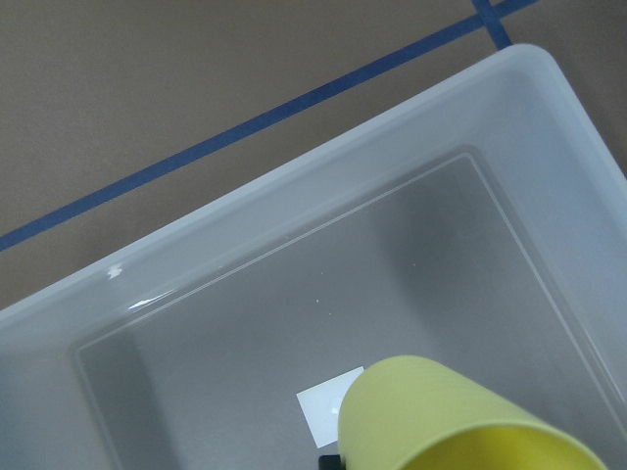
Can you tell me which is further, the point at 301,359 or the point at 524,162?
the point at 301,359

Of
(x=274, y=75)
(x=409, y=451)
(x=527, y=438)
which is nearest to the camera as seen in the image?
(x=409, y=451)

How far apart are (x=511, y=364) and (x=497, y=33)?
0.694 ft

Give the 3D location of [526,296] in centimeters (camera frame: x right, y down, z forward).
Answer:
(12.9, 3.6, 27.7)

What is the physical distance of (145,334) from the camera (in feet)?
0.989

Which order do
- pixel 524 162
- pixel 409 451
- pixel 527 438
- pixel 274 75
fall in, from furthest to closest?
1. pixel 274 75
2. pixel 524 162
3. pixel 527 438
4. pixel 409 451

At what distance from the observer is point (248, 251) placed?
29.9 cm

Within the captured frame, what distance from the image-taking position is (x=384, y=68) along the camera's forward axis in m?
0.304

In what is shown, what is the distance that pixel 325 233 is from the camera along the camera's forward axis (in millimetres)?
296

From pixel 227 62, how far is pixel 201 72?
0.020m

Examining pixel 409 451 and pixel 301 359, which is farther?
pixel 301 359

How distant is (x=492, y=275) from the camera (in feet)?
0.922

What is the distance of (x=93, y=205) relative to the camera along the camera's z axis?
12.47 inches

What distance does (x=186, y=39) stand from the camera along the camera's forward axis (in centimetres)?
32.2

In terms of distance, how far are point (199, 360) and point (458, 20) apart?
0.281 meters

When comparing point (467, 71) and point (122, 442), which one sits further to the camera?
point (122, 442)

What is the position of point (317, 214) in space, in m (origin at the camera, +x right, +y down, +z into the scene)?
(0.003, -0.015, 0.297)

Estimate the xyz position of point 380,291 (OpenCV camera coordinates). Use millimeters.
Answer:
(42, 34, 288)

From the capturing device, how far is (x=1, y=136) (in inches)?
13.01

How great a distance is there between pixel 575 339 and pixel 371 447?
0.625ft

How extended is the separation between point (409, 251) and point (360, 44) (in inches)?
5.64

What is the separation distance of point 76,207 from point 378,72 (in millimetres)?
227

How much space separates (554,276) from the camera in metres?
0.276
